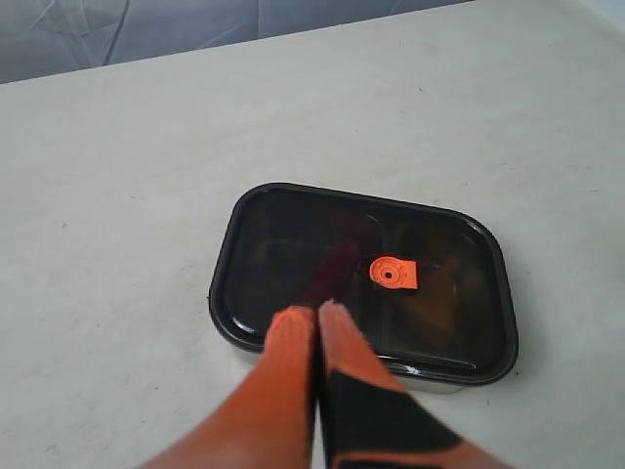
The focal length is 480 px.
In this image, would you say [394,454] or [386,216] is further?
[386,216]

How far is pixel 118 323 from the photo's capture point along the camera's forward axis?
1.284ft

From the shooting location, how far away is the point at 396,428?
0.223 feet

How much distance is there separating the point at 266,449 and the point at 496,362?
322 mm

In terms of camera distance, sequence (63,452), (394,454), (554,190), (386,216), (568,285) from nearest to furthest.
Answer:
(394,454)
(63,452)
(386,216)
(568,285)
(554,190)

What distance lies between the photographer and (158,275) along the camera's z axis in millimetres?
425

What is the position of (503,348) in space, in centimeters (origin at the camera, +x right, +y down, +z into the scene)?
(14.0, 9.9, 35.4)

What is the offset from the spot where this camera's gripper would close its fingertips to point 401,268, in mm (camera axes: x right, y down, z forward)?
(69, 12, 257)

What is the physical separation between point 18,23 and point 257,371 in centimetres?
66.7

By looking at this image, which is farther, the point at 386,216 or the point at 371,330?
the point at 386,216

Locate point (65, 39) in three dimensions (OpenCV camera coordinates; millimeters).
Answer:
(-320, -226, 633)

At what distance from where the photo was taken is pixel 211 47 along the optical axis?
2.415 feet

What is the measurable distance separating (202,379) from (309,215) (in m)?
0.162

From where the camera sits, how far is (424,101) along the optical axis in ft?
2.136

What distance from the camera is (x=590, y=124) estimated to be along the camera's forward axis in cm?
66.2

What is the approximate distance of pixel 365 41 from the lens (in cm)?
73.3

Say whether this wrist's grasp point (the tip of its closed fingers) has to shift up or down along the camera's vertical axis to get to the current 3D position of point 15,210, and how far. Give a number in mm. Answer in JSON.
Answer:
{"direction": "up", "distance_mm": 34}

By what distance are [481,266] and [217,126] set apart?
33.0cm

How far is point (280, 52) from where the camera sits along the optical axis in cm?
68.4

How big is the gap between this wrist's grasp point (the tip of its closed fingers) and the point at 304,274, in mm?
319

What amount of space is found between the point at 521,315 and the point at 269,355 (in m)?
0.413

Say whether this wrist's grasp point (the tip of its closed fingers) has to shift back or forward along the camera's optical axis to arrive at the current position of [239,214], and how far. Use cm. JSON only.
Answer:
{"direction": "forward", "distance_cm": 27.4}

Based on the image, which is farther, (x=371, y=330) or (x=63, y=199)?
(x=63, y=199)

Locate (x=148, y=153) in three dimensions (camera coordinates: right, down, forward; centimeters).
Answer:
(-17.4, -6.3, 51.7)

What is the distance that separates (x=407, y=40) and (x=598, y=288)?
0.459m

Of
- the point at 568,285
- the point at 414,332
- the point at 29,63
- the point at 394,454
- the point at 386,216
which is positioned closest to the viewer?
the point at 394,454

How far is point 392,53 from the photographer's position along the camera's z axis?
0.722 m
